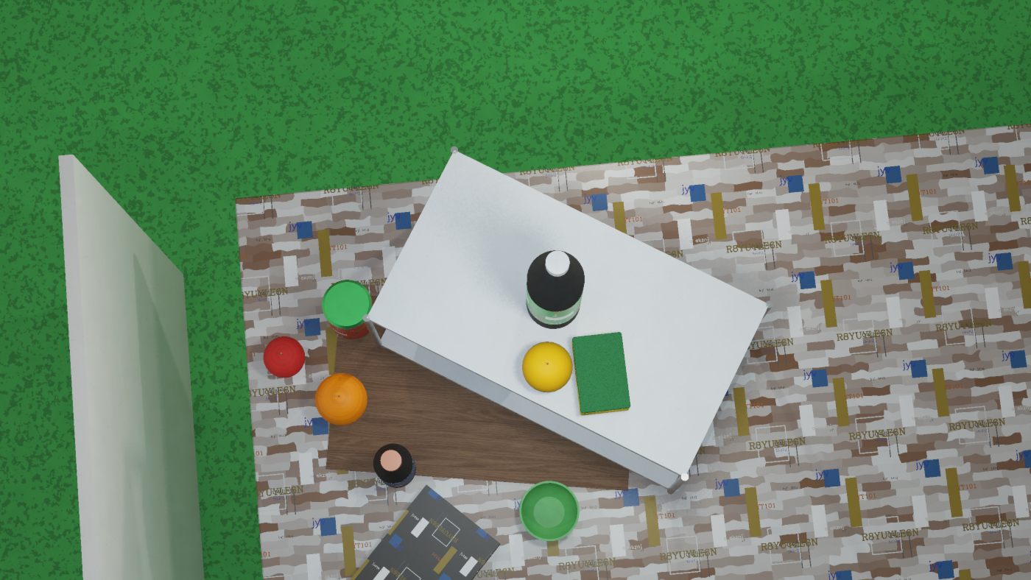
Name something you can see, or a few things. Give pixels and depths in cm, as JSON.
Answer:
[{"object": "sponge", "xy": [601, 373], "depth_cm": 273.3}, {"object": "bottle", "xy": [554, 289], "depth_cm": 256.1}]

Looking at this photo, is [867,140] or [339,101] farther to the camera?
[339,101]

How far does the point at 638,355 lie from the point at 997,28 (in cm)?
137.2

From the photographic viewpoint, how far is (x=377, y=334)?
2.93 metres

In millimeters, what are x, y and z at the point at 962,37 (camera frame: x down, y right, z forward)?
(-477, 846, 3765)

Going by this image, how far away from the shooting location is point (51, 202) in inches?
146.15

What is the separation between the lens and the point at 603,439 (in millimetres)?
3000

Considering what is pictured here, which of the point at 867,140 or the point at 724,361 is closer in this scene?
the point at 724,361

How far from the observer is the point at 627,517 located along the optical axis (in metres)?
3.00

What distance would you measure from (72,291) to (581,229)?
2.331 ft

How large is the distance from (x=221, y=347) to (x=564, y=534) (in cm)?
97.2

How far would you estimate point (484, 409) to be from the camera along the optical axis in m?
3.02

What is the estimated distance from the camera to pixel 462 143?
3.73 metres

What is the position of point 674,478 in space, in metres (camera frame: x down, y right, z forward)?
(0.284, 0.238, 2.990)

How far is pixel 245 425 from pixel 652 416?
1.12m

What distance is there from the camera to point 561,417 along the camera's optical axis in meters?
3.01

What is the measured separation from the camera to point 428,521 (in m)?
2.96

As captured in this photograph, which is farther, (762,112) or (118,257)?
(762,112)
